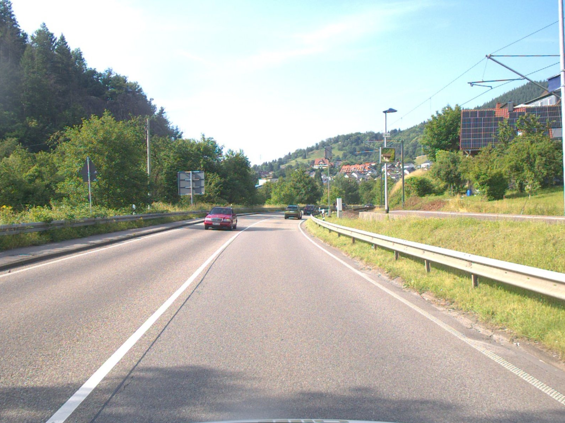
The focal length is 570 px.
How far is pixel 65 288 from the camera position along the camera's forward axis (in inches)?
395

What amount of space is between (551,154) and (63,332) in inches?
2245

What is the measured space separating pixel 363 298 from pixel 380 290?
121 cm

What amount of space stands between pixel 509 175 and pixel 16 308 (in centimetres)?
5001

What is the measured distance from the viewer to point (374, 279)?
12202mm

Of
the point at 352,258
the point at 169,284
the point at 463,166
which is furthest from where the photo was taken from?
the point at 463,166

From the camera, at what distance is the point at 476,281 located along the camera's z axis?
958 centimetres

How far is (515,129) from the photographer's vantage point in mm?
64369

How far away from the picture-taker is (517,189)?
53.8 metres

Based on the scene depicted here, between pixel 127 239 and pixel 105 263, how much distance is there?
8.88 m

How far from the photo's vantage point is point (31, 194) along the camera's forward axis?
4674 centimetres

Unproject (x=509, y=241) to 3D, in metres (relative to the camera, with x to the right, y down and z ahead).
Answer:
(4.61, 0.58, 11.65)

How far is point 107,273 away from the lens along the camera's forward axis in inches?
484

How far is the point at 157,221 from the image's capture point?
122ft

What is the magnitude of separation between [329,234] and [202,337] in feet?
66.3

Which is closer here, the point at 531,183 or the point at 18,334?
the point at 18,334

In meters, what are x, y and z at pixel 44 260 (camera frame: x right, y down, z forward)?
(-6.12, 1.20, 14.56)

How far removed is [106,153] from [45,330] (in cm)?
3073

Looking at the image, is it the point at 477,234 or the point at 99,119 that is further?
the point at 99,119

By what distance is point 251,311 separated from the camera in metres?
8.20

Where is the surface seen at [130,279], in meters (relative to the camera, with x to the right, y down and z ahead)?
(-3.06, 1.30, 11.41)

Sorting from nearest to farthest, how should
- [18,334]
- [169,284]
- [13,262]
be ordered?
1. [18,334]
2. [169,284]
3. [13,262]

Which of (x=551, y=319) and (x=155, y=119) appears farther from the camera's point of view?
(x=155, y=119)
